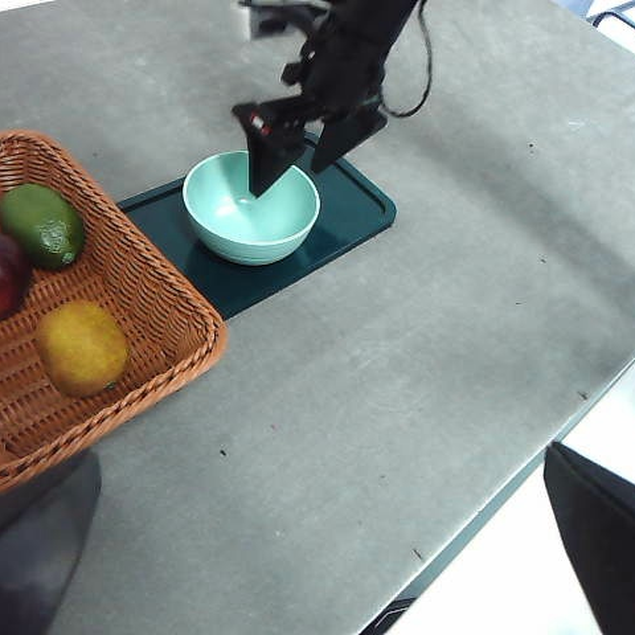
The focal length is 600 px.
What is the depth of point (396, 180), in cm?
67.0
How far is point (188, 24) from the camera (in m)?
0.783
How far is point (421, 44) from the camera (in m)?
0.856
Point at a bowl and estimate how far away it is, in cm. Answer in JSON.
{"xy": [233, 217], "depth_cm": 58.4}
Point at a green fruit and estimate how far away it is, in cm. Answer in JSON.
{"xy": [33, 214], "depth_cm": 47.2}
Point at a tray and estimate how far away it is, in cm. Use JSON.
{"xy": [357, 211], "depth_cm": 62.5}
